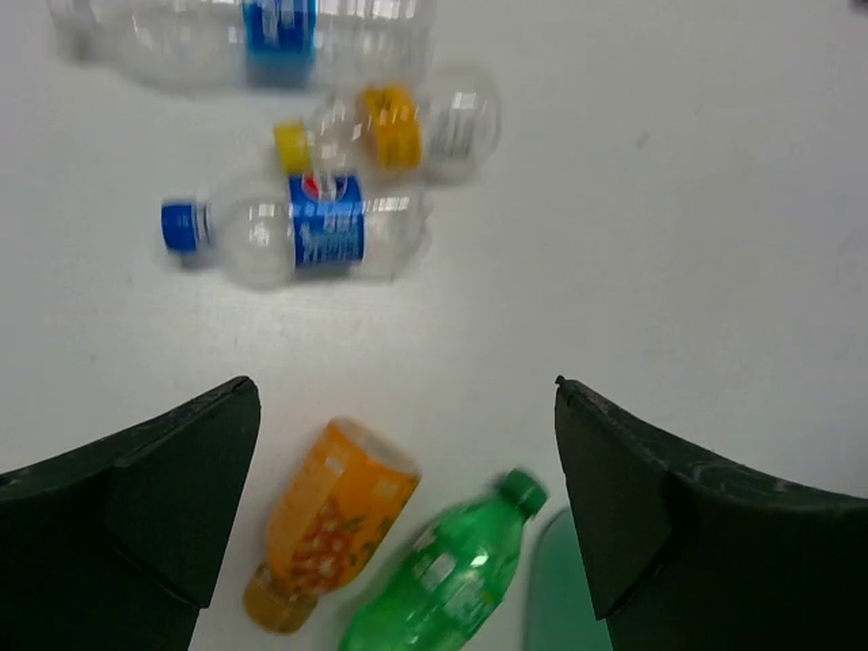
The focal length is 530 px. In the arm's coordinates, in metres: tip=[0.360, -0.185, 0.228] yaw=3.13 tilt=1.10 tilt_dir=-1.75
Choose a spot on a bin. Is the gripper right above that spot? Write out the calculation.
Bin: pixel (547, 604)
Going straight down, the gripper lands at: (315, 412)
Offset right in the image ≈ 0.162 m
Offset up in the image ≈ -0.129 m
Image right, in the arm's axes = (cos(yaw), sin(yaw)) = (cos(3.13), sin(3.13)) = (-1.000, 0.012)
Image up, in the arm's axes = (-sin(yaw), cos(yaw)) = (-0.012, -1.000)
Move = offset right × image right + offset up × image up = 0.162 × (-1.000, 0.012) + (-0.129) × (-0.012, -1.000) = (-0.160, 0.131) m
New position = tip + move = (0.360, -0.185) + (-0.160, 0.131) = (0.200, -0.054) m
Distance to move = √((-0.160)² + 0.131²) = 0.207 m
Lined up (within 0.02 m)? 0.207 ≥ 0.02, so no
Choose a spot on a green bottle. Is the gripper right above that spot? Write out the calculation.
Green bottle: pixel (441, 578)
Going straight down, the gripper lands at: (315, 412)
Offset right in the image ≈ 0.069 m
Offset up in the image ≈ -0.095 m
Image right, in the arm's axes = (cos(yaw), sin(yaw)) = (cos(3.13), sin(3.13)) = (-1.000, 0.012)
Image up, in the arm's axes = (-sin(yaw), cos(yaw)) = (-0.012, -1.000)
Move = offset right × image right + offset up × image up = 0.069 × (-1.000, 0.012) + (-0.095) × (-0.012, -1.000) = (-0.068, 0.096) m
New position = tip + move = (0.360, -0.185) + (-0.068, 0.096) = (0.292, -0.089) m
Distance to move = √((-0.068)² + 0.096²) = 0.118 m
Lined up (within 0.02 m)? 0.118 ≥ 0.02, so no
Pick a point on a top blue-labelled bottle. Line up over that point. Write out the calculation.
Top blue-labelled bottle: pixel (258, 34)
Going straight down, the gripper lands at: (315, 412)
Offset right in the image ≈ -0.052 m
Offset up in the image ≈ 0.221 m
Image right, in the arm's axes = (cos(yaw), sin(yaw)) = (cos(3.13), sin(3.13)) = (-1.000, 0.012)
Image up, in the arm's axes = (-sin(yaw), cos(yaw)) = (-0.012, -1.000)
Move = offset right × image right + offset up × image up = -0.052 × (-1.000, 0.012) + 0.221 × (-0.012, -1.000) = (0.049, -0.222) m
New position = tip + move = (0.360, -0.185) + (0.049, -0.222) = (0.409, -0.407) m
Distance to move = √(0.049² + (-0.222)²) = 0.227 m
Lined up before the move (within 0.02 m)? 0.227 ≥ 0.02, so no
